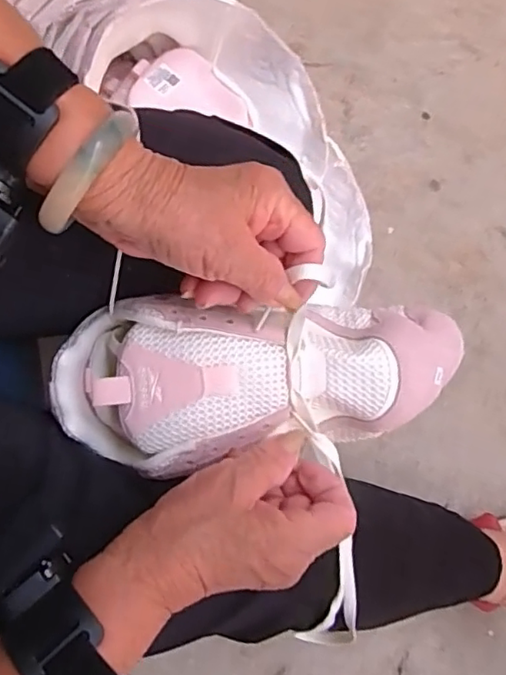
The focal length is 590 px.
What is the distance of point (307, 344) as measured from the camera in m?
0.336

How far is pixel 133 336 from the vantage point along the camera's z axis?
1.081 feet

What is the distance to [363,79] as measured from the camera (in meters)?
0.787

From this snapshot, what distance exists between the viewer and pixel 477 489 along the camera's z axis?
2.336 ft

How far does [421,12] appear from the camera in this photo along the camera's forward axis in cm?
80.7

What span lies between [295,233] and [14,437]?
20.5cm

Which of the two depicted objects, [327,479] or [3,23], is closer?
[3,23]

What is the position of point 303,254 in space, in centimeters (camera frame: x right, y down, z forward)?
(2.5, -4.3, 30.6)

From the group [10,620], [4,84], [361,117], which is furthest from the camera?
[361,117]

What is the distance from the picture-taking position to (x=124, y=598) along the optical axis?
259mm

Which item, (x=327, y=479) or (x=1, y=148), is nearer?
(x=1, y=148)

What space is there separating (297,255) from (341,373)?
73mm

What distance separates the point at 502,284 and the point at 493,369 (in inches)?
4.46

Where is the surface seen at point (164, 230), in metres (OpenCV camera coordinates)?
(-0.041, -0.049, 0.262)

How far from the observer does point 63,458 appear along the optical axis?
1.132 feet

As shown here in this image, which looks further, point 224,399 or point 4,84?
point 224,399

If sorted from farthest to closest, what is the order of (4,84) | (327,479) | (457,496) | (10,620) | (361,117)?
(361,117) → (457,496) → (327,479) → (10,620) → (4,84)

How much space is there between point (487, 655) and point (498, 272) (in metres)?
0.443

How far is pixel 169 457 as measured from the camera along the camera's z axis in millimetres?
324

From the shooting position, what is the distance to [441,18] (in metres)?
0.806

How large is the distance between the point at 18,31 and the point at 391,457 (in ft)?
2.000

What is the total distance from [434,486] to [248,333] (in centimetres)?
46.8

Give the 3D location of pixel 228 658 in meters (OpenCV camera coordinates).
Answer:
(-0.029, 0.355, 0.661)
